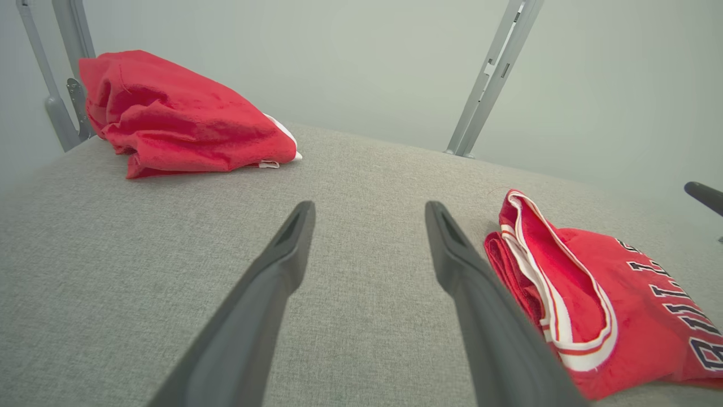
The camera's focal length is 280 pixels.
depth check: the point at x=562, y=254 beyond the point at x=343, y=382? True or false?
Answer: true
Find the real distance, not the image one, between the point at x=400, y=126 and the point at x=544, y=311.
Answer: about 63.4cm
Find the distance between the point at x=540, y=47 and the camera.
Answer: about 66.1cm
